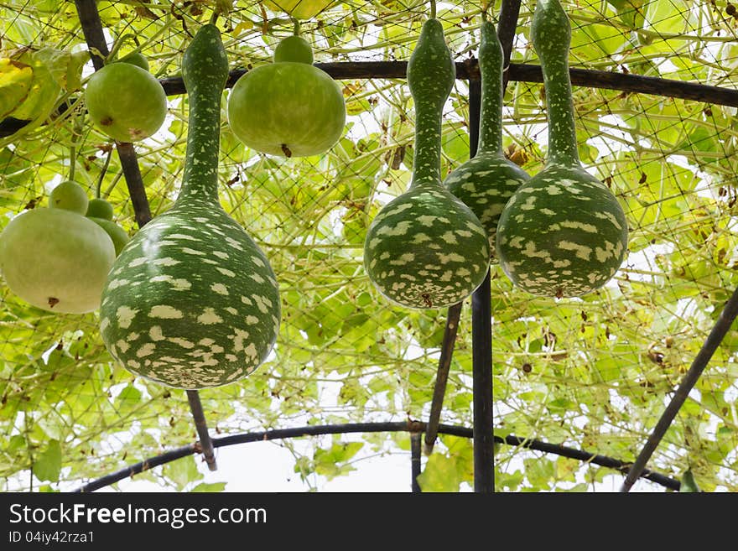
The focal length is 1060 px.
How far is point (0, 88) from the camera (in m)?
1.386
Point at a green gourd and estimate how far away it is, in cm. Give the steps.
Pixel: (193, 265)
Edge pixels: (185, 388), (210, 23)
Size in pixels = sqrt((210 - 185)^2 + (388 - 23)^2) = 366 px
Actual size: about 38.0 cm
Distance from the camera = focal length * actual size / size in pixels = 1060 * 38.0 / 366 = 110.1 cm
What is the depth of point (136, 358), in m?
1.078
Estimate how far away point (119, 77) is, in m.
1.329
